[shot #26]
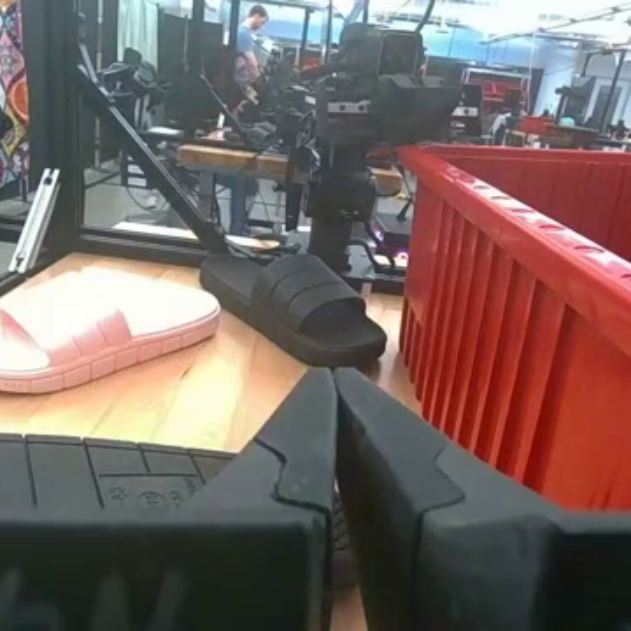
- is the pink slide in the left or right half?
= left
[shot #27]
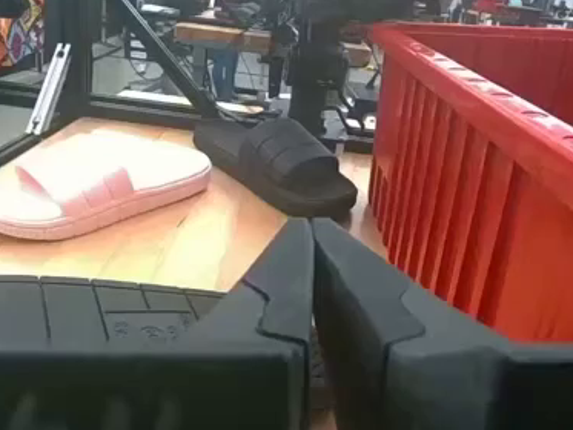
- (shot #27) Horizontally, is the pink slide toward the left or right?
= left
